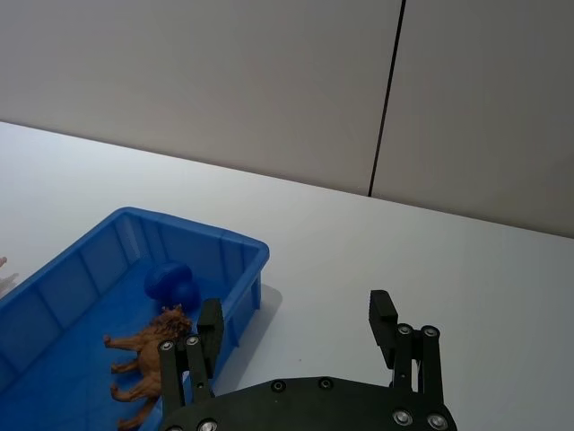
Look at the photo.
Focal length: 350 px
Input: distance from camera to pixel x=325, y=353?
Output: about 32 centimetres
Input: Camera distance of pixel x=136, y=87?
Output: about 58 centimetres
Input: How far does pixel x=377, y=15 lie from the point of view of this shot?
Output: about 40 centimetres
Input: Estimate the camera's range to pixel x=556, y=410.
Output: about 29 centimetres
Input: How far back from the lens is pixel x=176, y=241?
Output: about 37 centimetres
